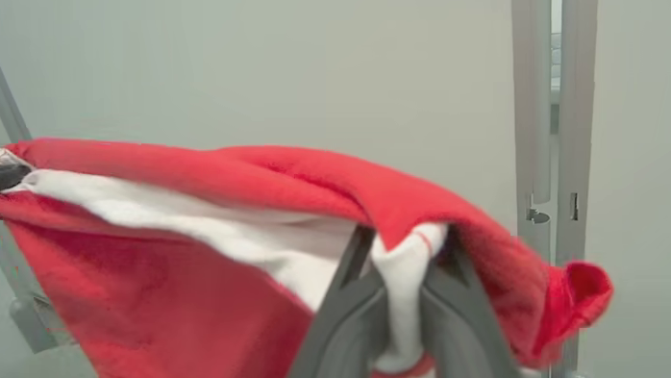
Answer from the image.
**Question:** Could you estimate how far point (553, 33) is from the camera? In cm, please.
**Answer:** 39.9 cm

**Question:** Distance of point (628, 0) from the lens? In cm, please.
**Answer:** 36.3 cm

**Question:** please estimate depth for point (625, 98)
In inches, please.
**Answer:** 15.5 in

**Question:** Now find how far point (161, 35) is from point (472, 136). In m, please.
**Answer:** 0.428 m

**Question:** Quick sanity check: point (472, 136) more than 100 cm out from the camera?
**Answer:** no

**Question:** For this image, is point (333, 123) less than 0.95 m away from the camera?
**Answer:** yes

